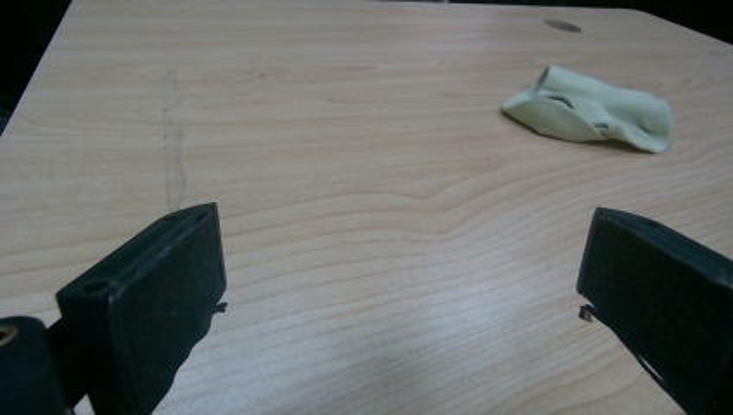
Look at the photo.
1. camera to the surface at (327, 45) longer than camera to the surface at (457, 161)? Format: JSON
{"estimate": true}
2. Tell me if the surface at (586, 376) is nearer to the camera than 8cm. Format: JSON
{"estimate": false}
3. Out of the surface at (519, 334) and the surface at (76, 95), which one is the farther away? Format: JSON
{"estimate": "surface at (76, 95)"}
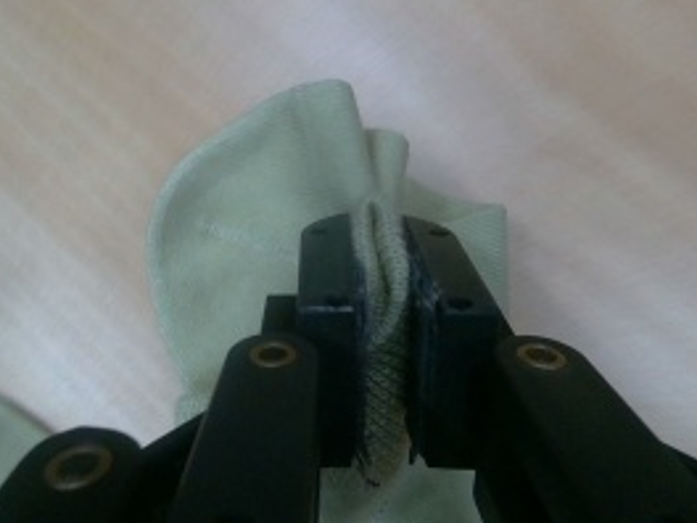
4. camera to the surface at (151, 482) longer than camera to the surface at (109, 299)? Format: JSON
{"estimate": false}
5. Tell me if the surface at (671, 88) is nearer to the camera than 20cm. Format: JSON
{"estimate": true}
6. Out of the surface at (93, 236) and the surface at (281, 328), which one is the farther away? Format: JSON
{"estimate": "surface at (93, 236)"}
